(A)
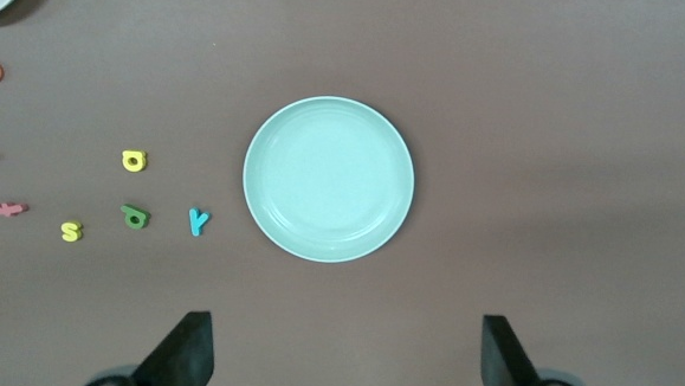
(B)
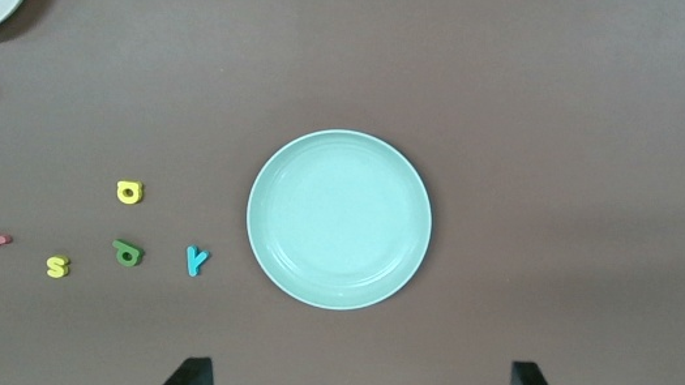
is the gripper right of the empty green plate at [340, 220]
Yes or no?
yes
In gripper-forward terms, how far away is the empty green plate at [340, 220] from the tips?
15.8 inches
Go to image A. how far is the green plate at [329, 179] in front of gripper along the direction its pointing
15.5 inches
